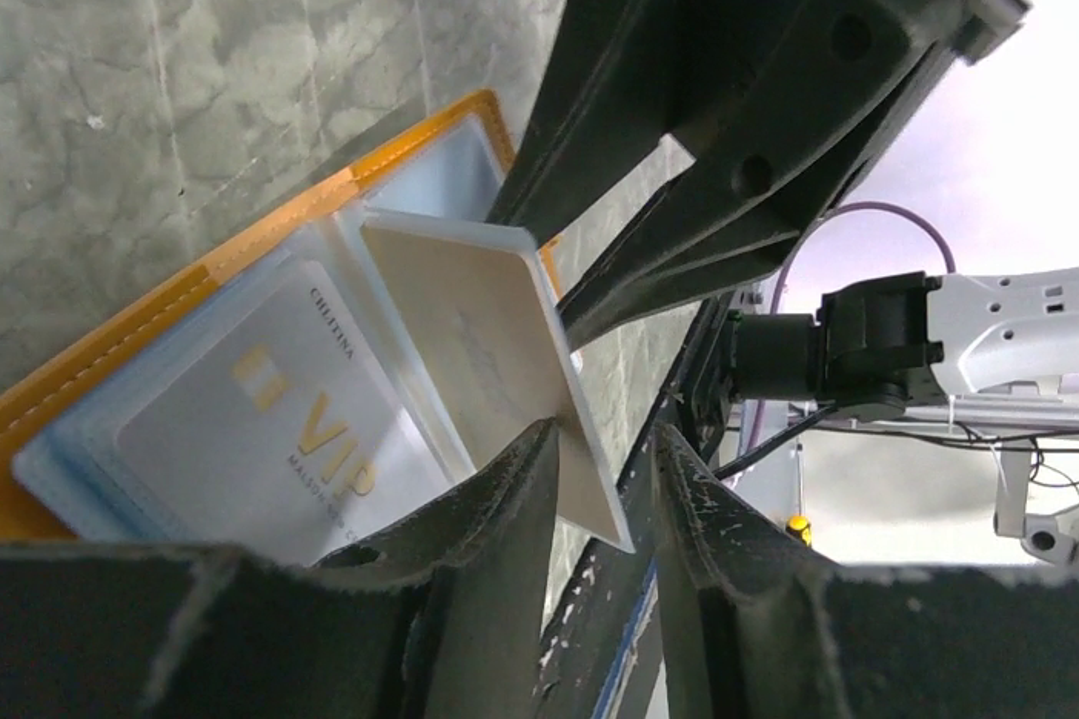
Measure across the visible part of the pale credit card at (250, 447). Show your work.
True span ~ 5.9 cm
Opposite edges: (159, 502), (381, 370)
Span in the image = sqrt((381 - 159)**2 + (502 - 370)**2) = 258 px
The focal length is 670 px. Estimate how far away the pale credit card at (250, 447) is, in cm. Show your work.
Depth = focal length * true span / span in the image = 670 * 5.9 / 258 = 15.3 cm
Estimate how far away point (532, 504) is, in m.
0.110
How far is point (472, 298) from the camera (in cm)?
14.0
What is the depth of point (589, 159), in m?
0.166
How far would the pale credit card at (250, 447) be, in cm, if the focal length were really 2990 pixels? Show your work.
Depth = focal length * true span / span in the image = 2990 * 5.9 / 258 = 68.4 cm
